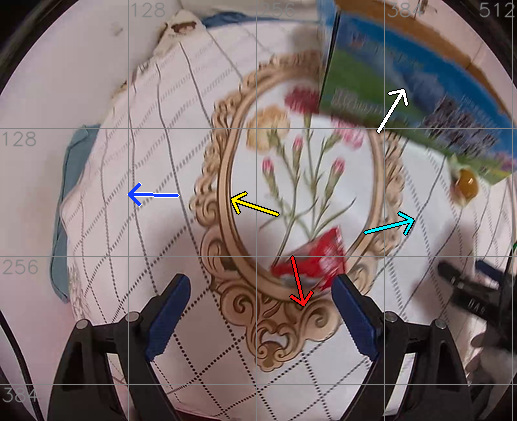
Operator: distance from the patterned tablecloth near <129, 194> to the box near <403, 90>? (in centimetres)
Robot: 30.6 cm
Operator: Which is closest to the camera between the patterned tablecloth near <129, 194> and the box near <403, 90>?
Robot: The box
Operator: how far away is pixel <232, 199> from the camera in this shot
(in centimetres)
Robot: 18.6 cm
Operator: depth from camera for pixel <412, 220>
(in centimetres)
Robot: 15.8 cm
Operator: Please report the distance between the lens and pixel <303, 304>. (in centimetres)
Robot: 16.4 cm
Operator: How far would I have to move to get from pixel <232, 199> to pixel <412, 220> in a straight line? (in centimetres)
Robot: 18.4 cm
